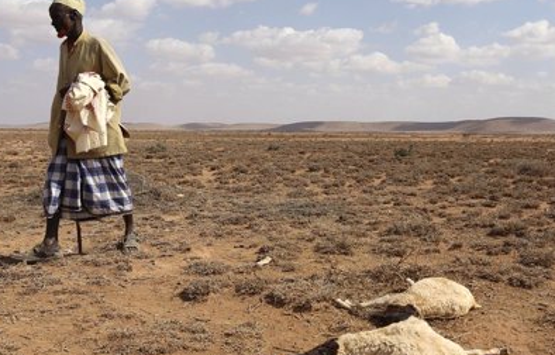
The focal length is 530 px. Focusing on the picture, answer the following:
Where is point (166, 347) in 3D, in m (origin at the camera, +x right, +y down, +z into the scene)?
(-0.75, 1.19, 3.89)

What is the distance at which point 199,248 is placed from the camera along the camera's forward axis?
7.07 m

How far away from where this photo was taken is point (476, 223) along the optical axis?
8668mm

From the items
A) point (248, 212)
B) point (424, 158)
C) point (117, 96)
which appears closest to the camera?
point (117, 96)

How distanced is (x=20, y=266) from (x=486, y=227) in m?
6.56

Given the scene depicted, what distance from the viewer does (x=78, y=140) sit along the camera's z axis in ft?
18.9

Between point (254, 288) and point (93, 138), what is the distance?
2268 millimetres

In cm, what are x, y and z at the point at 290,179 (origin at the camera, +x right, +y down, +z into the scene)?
(43, 6, 1564)

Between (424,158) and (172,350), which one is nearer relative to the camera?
(172,350)

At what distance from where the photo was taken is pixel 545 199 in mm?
11246

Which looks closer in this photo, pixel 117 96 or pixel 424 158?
pixel 117 96

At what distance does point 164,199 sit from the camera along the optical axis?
11.1 metres

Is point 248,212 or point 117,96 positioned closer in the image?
point 117,96

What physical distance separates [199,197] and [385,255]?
569 cm

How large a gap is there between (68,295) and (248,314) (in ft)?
5.49

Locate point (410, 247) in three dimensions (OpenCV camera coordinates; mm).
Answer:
(1778, 933, 6905)

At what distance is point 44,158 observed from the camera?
2355 centimetres

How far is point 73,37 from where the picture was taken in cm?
592

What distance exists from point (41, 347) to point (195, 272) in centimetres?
201

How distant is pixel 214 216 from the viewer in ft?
30.5

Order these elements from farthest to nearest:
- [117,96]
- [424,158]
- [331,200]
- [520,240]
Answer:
1. [424,158]
2. [331,200]
3. [520,240]
4. [117,96]

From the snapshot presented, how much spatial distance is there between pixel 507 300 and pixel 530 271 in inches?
41.0

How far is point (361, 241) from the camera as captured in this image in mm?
7343
